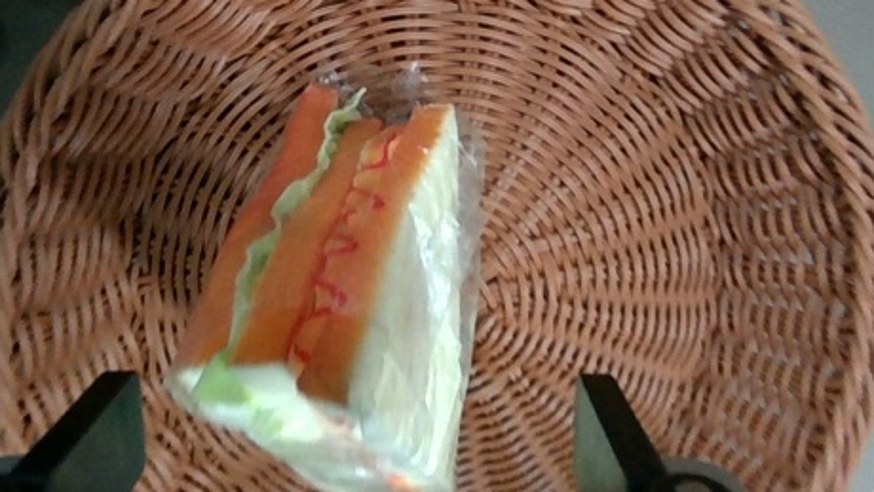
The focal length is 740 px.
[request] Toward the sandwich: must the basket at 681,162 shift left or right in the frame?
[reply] left
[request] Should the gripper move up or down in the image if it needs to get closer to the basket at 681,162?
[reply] up
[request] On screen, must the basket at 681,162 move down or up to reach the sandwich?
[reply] down
